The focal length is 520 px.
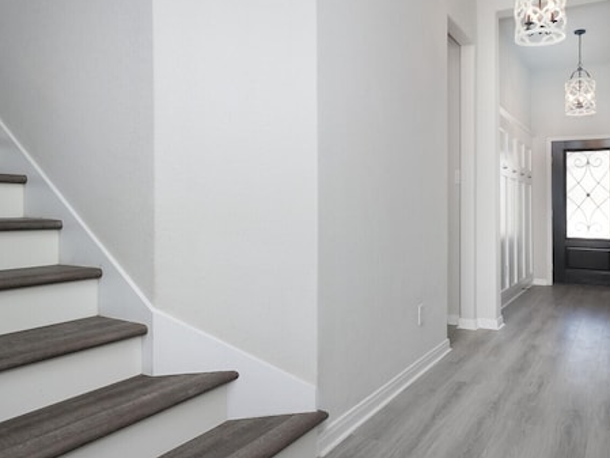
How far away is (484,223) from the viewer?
14.2 ft

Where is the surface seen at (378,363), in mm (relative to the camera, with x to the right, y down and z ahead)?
(372, 677, 2629)

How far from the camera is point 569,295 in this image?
5971 millimetres

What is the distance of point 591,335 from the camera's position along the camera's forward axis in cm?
408

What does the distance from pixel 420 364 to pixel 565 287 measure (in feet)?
14.4

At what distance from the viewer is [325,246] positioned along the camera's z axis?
2.14m

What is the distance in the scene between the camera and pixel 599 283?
6.67m

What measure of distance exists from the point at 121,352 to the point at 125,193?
60cm

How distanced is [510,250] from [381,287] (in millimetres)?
3404

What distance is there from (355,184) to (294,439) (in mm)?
1115

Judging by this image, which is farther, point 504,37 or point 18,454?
point 504,37

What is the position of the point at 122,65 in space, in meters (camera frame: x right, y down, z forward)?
(-0.71, -0.64, 2.07)

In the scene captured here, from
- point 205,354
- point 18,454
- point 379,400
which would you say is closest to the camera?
point 18,454

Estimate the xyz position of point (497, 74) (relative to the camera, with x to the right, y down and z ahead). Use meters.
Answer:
(1.61, -1.29, 4.31)

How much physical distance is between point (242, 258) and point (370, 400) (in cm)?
101

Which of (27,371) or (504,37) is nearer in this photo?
(27,371)

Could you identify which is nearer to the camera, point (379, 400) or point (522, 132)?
point (379, 400)

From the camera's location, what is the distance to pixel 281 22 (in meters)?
2.08

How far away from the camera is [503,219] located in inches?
205

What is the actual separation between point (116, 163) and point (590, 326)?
13.3 feet

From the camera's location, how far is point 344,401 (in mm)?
2314

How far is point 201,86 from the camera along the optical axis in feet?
6.67

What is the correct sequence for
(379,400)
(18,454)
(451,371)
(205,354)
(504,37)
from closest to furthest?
(18,454), (205,354), (379,400), (451,371), (504,37)
